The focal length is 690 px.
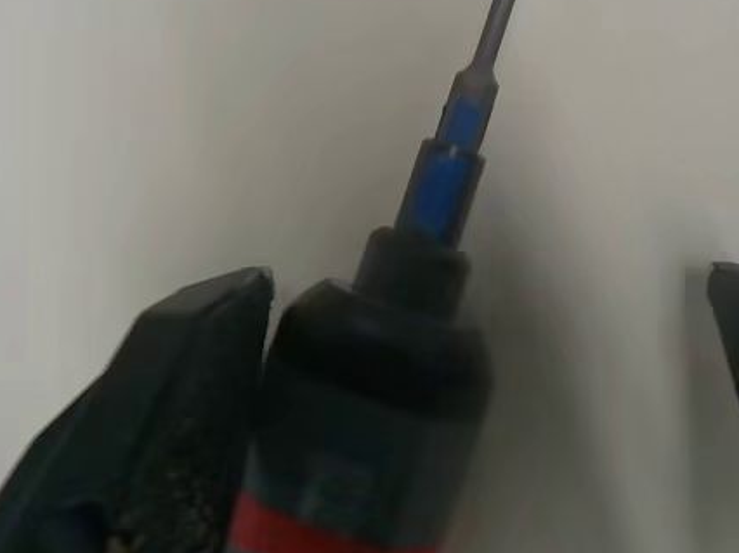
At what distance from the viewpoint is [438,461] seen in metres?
0.087

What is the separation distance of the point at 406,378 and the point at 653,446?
5.1 centimetres

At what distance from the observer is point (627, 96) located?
4.32 inches

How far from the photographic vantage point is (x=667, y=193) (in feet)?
0.358

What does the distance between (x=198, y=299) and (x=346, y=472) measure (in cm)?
2.8

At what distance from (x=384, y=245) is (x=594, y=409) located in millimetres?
49

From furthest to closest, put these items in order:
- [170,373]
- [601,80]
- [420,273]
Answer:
[601,80]
[420,273]
[170,373]

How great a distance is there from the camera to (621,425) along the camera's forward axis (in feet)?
0.366

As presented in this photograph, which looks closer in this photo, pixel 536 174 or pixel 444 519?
pixel 444 519

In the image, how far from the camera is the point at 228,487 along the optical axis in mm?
85

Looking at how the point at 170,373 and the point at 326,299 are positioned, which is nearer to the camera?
the point at 170,373

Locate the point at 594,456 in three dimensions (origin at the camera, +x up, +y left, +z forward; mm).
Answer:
(-30, -37, 113)

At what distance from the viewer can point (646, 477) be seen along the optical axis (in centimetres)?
11.0

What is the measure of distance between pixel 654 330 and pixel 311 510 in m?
0.062

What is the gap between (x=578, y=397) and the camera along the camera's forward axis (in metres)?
0.113

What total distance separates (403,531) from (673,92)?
0.263 feet

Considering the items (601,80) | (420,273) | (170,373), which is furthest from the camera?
(601,80)

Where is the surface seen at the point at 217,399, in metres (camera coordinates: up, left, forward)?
(-0.014, 0.017, 0.080)

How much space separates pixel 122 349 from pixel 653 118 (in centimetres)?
8.8

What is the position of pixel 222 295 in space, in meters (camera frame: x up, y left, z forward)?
(-0.002, 0.017, 0.084)

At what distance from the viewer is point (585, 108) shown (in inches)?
4.39

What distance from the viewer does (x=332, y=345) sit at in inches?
3.49

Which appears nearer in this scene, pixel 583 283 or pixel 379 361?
pixel 379 361
